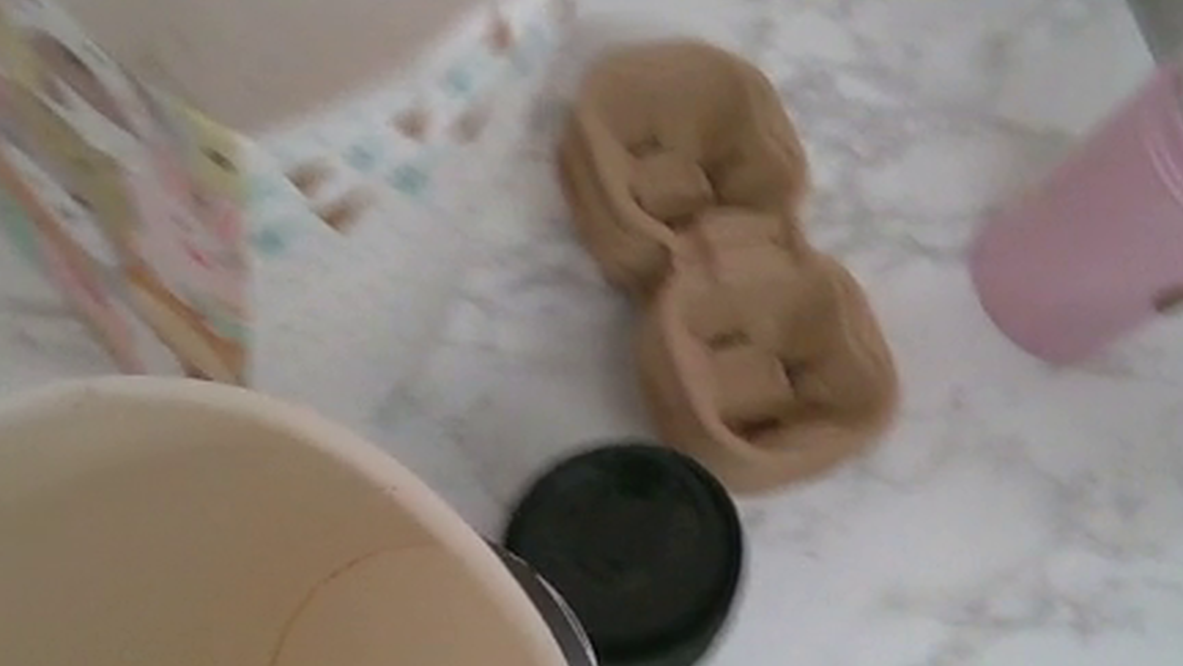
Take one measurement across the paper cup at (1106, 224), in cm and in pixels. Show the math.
True size ≈ 9.6 cm
Endpoints: (1061, 168), (1174, 309)
Size in the image = √((1174 − 1061)² + (309 − 168)²) = 181 px
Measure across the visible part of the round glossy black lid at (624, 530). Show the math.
True size ≈ 8.3 cm
Endpoints: (574, 457), (705, 649)
Size in the image = √((705 − 574)² + (649 − 457)²) = 232 px
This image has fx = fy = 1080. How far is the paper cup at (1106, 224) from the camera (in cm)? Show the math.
Depth = focal length × true size ÷ size in the image = 1080 × 9.6 ÷ 181 = 57.3 cm
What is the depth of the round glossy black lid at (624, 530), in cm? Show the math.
Depth = focal length × true size ÷ size in the image = 1080 × 8.3 ÷ 232 = 38.6 cm
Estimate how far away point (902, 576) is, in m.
0.556
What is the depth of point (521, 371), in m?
0.532
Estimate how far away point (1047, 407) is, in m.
0.620
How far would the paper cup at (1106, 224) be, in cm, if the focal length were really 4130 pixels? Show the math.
Depth = focal length × true size ÷ size in the image = 4130 × 9.6 ÷ 181 = 219.0 cm
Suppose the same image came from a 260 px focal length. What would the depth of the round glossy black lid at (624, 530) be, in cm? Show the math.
Depth = focal length × true size ÷ size in the image = 260 × 8.3 ÷ 232 = 9.3 cm
